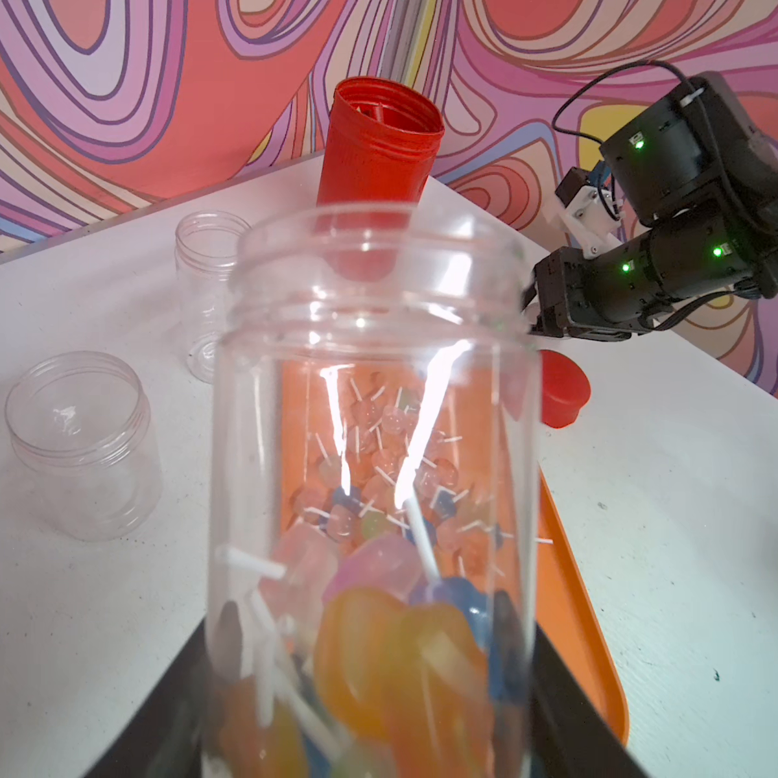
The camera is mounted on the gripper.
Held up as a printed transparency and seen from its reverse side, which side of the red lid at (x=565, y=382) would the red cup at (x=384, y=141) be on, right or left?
right
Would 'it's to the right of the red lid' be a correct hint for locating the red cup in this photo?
no
